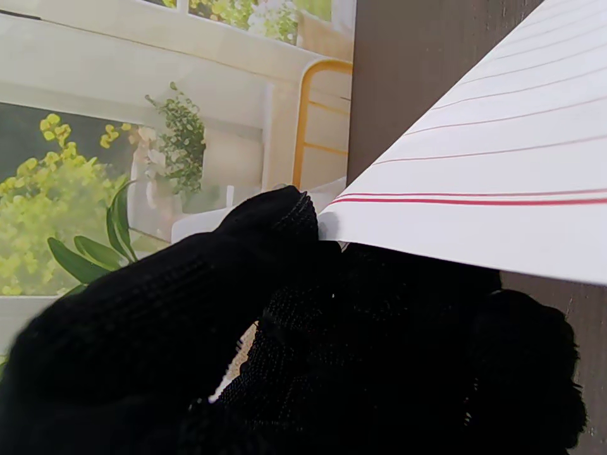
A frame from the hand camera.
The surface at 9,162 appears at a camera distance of 32.8 centimeters.
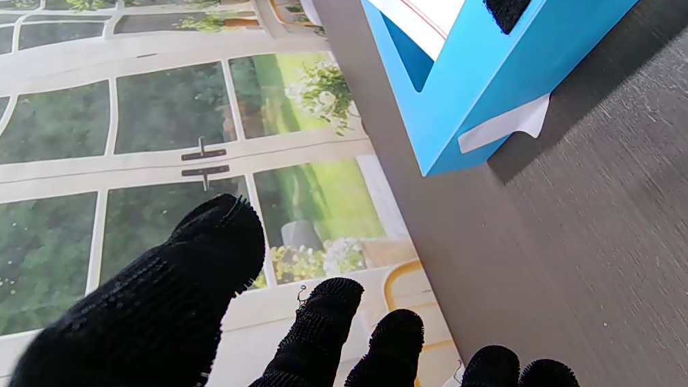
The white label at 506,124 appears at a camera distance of 26.4 centimeters.
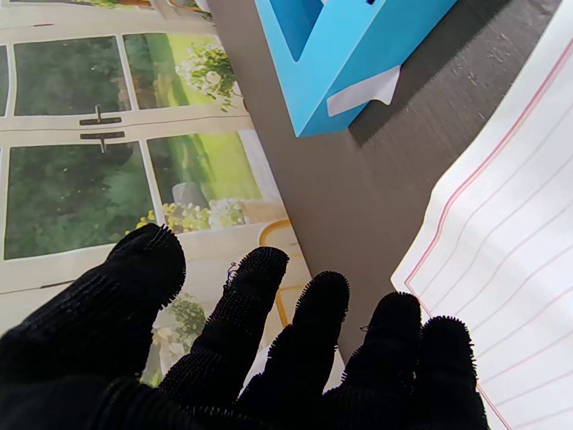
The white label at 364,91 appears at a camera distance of 29.1 centimeters.
